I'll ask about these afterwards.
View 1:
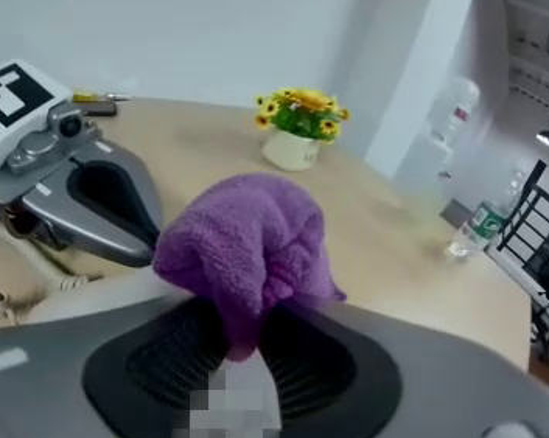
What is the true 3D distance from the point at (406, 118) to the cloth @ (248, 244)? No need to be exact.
133cm
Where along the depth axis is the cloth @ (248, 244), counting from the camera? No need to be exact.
9cm
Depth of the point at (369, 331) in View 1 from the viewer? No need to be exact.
7cm
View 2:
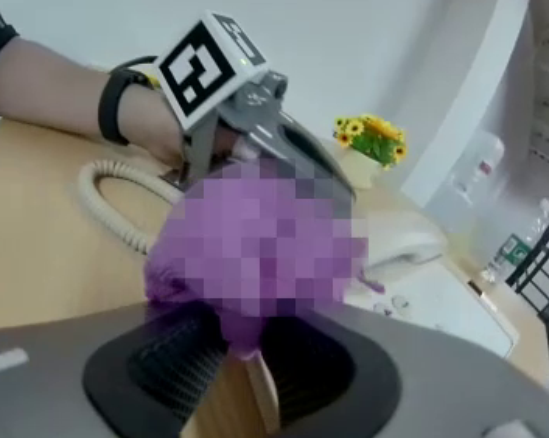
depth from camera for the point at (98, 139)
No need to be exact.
23cm
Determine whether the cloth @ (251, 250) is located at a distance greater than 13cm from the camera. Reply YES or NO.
NO
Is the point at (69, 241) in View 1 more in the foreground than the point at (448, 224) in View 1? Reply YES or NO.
YES
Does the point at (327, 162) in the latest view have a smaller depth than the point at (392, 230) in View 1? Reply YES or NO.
YES
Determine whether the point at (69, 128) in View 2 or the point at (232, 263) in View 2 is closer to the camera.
The point at (232, 263) in View 2
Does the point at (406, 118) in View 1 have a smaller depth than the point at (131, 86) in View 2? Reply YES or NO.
NO
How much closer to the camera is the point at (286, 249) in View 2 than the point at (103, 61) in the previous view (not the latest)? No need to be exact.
38cm
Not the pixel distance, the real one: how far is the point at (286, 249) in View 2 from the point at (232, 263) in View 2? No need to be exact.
2cm
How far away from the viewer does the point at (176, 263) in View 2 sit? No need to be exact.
8cm
